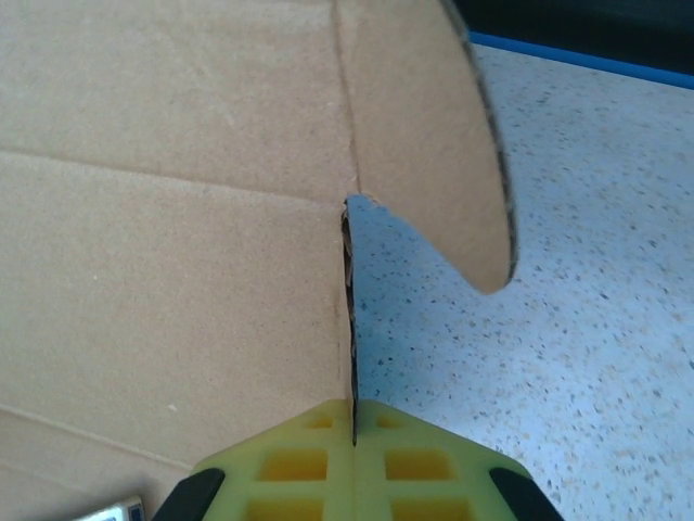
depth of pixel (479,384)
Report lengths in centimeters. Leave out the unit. 24.9
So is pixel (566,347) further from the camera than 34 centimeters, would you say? No
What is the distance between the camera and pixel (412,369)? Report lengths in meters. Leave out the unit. 0.257
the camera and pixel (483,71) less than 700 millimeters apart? Yes
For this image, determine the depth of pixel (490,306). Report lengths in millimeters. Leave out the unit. 261
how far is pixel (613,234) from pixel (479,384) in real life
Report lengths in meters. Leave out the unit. 0.127
